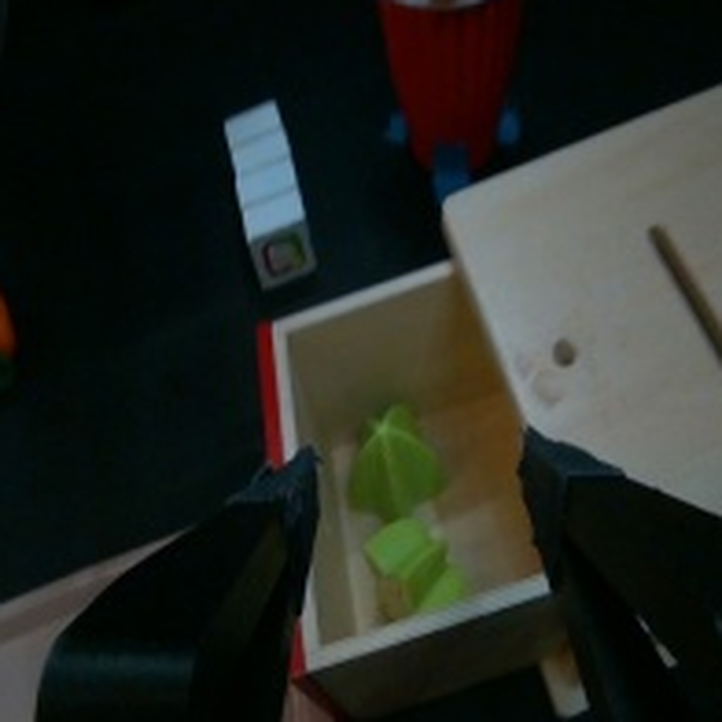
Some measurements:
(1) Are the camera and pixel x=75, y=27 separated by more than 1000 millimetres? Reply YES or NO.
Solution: NO
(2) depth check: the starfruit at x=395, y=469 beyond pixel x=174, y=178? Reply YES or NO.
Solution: NO
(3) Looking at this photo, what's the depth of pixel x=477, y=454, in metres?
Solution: 0.312 metres
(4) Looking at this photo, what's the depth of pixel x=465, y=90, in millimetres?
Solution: 352 millimetres
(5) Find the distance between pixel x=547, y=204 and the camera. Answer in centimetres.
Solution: 26.4 centimetres
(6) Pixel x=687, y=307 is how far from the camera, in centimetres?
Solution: 22.5 centimetres
